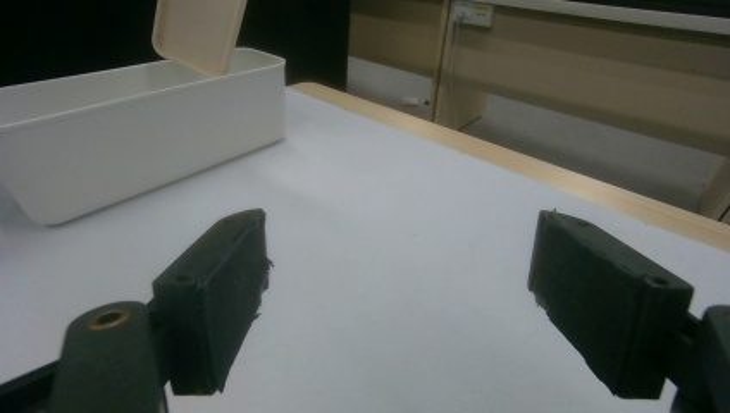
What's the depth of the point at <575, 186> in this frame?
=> That's 17.1 inches.
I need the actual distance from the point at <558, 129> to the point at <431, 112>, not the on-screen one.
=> Looks like 33.3 inches.
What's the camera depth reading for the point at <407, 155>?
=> It's 17.6 inches away.
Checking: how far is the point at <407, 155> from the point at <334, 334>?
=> I get 10.2 inches.
